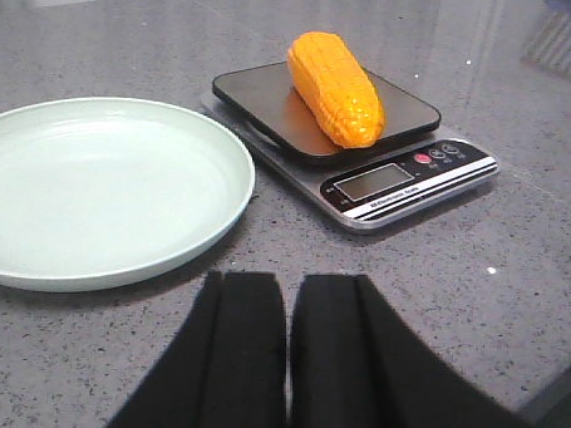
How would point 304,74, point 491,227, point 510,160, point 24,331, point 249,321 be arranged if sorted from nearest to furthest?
point 249,321 → point 24,331 → point 491,227 → point 304,74 → point 510,160

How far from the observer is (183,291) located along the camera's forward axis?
336 mm

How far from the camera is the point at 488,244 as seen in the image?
393mm

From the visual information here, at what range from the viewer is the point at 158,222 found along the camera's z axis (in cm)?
37.5

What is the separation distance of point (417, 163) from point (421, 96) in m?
0.152

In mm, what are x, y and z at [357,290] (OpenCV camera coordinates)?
(13, 14, 111)

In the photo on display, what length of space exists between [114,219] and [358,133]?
163mm

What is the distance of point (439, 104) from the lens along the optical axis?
0.551 metres

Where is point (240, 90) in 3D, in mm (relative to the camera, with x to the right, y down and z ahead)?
(-35, -96, 475)

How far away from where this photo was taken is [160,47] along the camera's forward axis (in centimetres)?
62.1

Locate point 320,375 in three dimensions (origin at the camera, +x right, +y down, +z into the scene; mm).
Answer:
(5, 23, 89)

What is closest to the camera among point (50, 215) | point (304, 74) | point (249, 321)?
point (249, 321)

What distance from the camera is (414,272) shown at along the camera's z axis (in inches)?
14.26

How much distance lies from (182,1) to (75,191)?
42.1cm

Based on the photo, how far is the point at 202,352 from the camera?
0.291 feet

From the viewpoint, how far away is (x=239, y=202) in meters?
0.373

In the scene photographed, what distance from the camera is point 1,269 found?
0.304m

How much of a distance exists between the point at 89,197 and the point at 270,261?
4.95 inches

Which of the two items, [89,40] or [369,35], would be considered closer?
[89,40]

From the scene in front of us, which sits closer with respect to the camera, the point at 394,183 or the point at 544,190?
the point at 394,183

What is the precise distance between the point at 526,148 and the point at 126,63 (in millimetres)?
368

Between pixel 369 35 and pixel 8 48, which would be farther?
pixel 369 35

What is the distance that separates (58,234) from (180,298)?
0.292 ft
